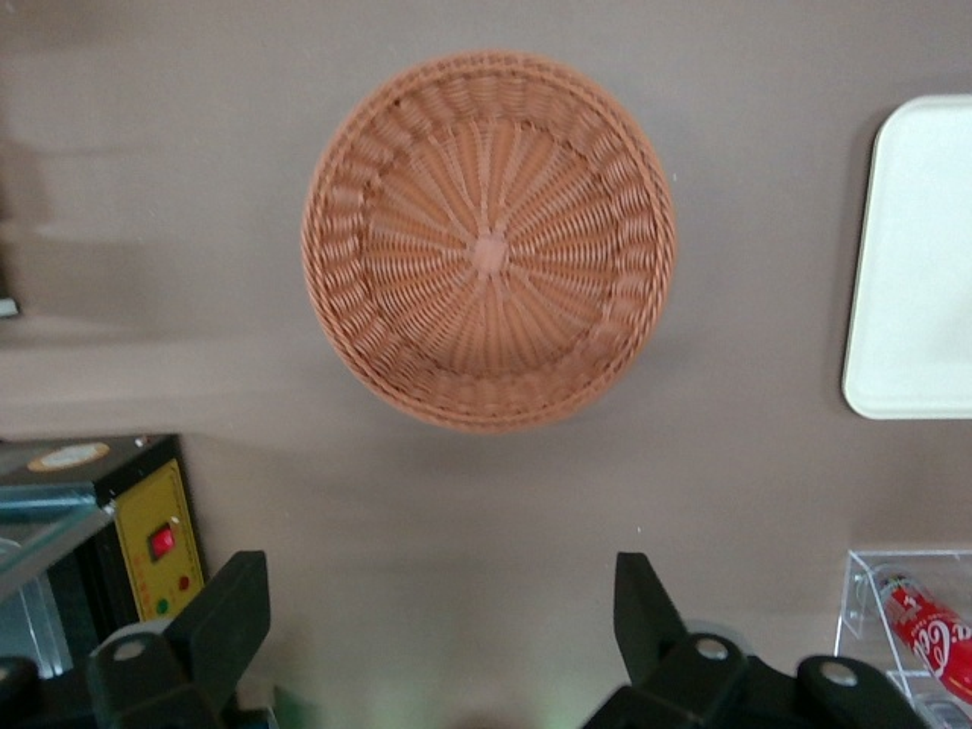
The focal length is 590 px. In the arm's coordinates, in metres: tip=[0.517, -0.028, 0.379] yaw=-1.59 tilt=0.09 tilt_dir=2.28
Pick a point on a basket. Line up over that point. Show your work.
Basket: at (489, 258)
Going straight down, the gripper lands at: (500, 340)
Gap right in the picture ~ -0.008 m
Gap up in the picture ~ 0.070 m
Picture right, in the arm's axes = (cos(yaw), sin(yaw)) = (cos(-1.59), sin(-1.59)) = (-0.019, -1.000)
Picture up, in the arm's axes = (-sin(yaw), cos(yaw)) = (1.000, -0.019)
Move = gap right * picture right + gap up * picture up = -0.008 * (-0.019, -1.000) + 0.070 * (1.000, -0.019) = (0.070, 0.007) m
Target = tip + move = (0.517, -0.028) + (0.070, 0.007) = (0.587, -0.021) m
Distance to move = sqrt(0.070**2 + 0.007**2) = 0.070 m
Lined up before moving (within 0.02 m)? 0.070 >= 0.02, so no
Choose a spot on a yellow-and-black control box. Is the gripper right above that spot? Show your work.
Yellow-and-black control box: at (108, 533)
Going straight down, the gripper lands at: (500, 340)
Gap right in the picture ~ -0.310 m
Gap up in the picture ~ -0.139 m
Picture right, in the arm's axes = (cos(yaw), sin(yaw)) = (cos(-1.59), sin(-1.59)) = (-0.019, -1.000)
Picture up, in the arm's axes = (-sin(yaw), cos(yaw)) = (1.000, -0.019)
Move = gap right * picture right + gap up * picture up = -0.310 * (-0.019, -1.000) + (-0.139) * (1.000, -0.019) = (-0.133, 0.313) m
Target = tip + move = (0.517, -0.028) + (-0.133, 0.313) = (0.384, 0.285) m
Distance to move = sqrt((-0.133)**2 + 0.313**2) = 0.340 m
Lined up (within 0.02 m)? 0.340 >= 0.02, so no
